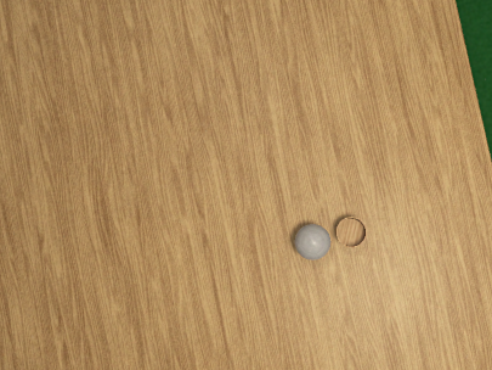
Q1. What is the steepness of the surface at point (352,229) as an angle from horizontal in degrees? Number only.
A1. 1

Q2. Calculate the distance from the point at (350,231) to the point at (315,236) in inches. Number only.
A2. 3

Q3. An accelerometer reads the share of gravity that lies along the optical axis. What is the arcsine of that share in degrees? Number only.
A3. 84

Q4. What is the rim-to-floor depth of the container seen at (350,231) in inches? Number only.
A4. 1

